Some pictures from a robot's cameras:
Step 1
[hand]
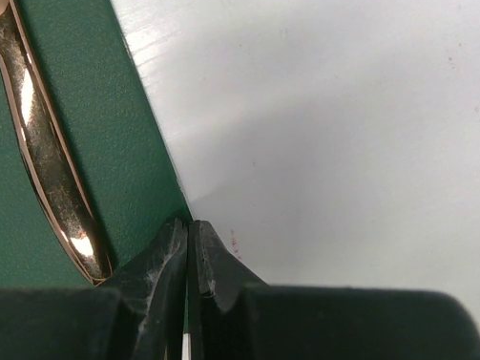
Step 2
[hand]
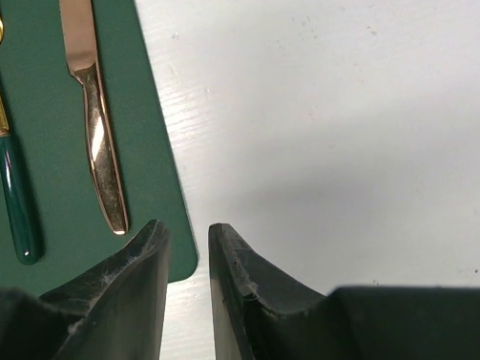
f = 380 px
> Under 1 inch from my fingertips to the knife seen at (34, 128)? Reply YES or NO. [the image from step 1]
NO
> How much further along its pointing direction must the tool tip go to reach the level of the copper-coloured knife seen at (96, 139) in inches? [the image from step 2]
about 3.3 inches
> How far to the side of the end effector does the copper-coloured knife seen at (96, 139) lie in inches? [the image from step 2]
left 2.2 inches
